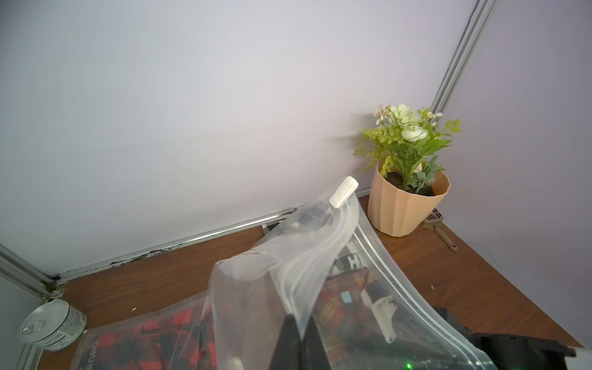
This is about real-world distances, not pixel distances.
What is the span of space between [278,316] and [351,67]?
21.94 inches

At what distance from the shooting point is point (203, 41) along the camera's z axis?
0.37 metres

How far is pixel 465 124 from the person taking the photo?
0.61 meters

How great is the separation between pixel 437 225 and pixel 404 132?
0.38 metres

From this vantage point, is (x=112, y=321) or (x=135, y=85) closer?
(x=135, y=85)

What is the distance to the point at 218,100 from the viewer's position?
0.44 m

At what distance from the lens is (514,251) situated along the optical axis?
1.875 feet

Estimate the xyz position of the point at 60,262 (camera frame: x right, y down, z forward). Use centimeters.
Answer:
(-57.7, 14.6, 50.5)

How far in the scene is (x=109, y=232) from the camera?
0.51m

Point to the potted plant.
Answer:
(404, 150)

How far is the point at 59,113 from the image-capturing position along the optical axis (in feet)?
1.15

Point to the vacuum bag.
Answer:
[287, 256]

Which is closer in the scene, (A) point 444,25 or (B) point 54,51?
(B) point 54,51

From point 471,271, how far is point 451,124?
388 mm

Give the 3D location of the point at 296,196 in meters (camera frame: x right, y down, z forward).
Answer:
(0.001, -0.003, 0.704)

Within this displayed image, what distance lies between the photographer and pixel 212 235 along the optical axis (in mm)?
628

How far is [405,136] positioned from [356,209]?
0.41m

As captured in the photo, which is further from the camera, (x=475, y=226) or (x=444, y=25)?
(x=475, y=226)

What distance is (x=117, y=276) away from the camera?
0.53m
